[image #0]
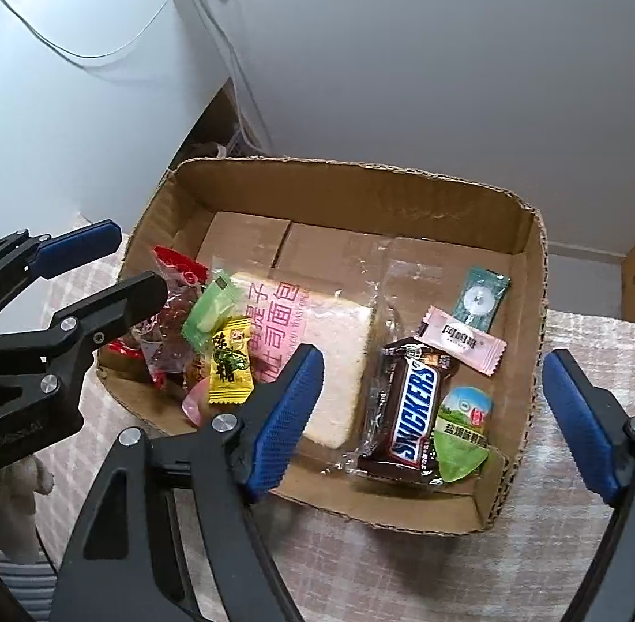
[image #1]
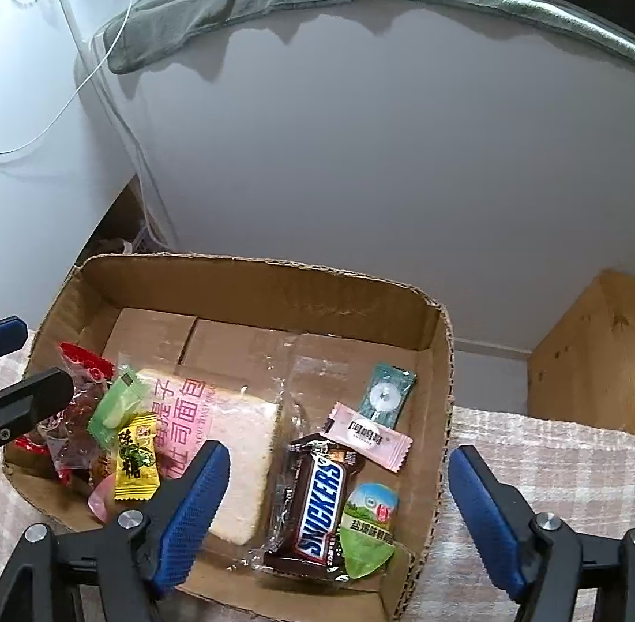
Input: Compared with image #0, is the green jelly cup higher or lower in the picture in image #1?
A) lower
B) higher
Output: A
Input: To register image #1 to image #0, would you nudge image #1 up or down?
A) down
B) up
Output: B
